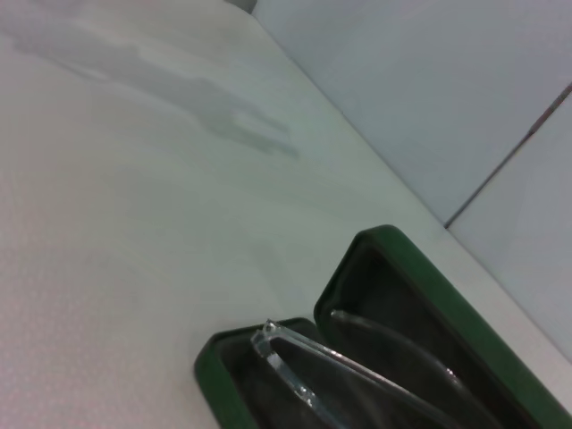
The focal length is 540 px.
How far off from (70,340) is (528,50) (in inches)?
16.38

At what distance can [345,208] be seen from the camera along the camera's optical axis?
41.9 centimetres

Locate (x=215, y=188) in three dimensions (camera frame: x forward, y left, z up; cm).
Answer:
(33.2, 4.7, 1.7)

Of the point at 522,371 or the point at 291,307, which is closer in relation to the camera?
the point at 522,371

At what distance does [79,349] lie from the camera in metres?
0.192

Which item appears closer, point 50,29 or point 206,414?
point 206,414

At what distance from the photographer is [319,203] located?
1.310 feet

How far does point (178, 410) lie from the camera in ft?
0.641

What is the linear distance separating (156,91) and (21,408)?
0.270 m

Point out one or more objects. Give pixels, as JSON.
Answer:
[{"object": "clear glasses", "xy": [357, 371]}]

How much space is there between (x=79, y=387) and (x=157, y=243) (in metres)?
0.091

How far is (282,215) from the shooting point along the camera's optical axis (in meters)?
0.353

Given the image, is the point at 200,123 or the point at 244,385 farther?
the point at 200,123

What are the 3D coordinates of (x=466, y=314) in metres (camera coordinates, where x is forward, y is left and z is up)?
(0.196, -0.063, -0.035)

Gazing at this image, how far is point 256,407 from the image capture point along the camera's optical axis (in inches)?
8.10

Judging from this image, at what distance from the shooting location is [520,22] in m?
0.452

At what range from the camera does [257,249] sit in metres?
0.306

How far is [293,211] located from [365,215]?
86 millimetres
